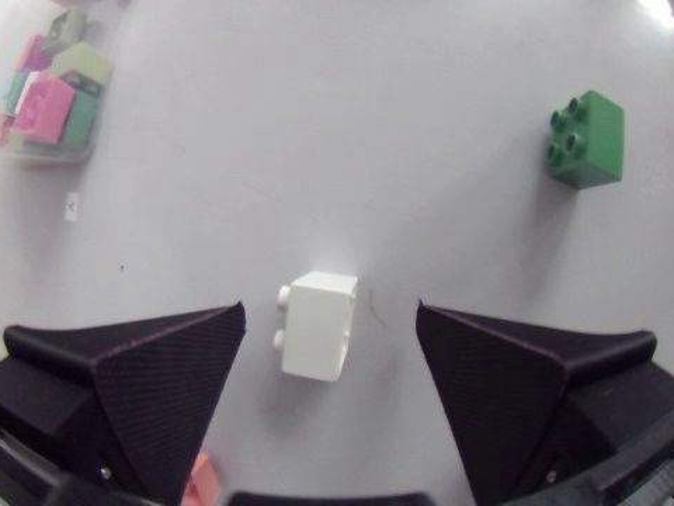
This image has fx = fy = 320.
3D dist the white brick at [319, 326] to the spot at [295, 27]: 0.132 m
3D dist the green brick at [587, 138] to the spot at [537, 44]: 0.066 m
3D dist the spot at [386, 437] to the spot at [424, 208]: 0.104 m
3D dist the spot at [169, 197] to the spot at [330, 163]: 0.079 m
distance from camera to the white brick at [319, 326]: 0.097 m
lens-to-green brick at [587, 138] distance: 0.082 m
